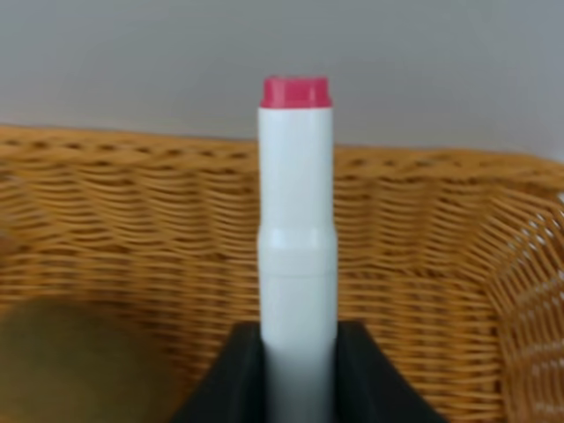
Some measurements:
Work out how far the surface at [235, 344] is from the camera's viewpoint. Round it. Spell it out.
Ten centimetres.
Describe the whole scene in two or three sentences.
A white, pen-like tube with a pinkish-red end stands upright in the middle of the view, with dark gripper fingers at the bottom edge. Behind it is an orange-tan woven basket with a blurry, rounded greenish-brown object at the lower left. A plain grey surface fills the top of the photo.
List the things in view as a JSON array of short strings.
["white tube with a pinkish-red end", "woven basket", "rounded greenish-brown object", "dark gripper fingers", "grey background surface"]
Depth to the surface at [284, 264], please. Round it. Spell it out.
Ten centimetres.
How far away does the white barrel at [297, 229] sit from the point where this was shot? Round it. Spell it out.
Nine centimetres.
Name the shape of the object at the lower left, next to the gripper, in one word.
Round
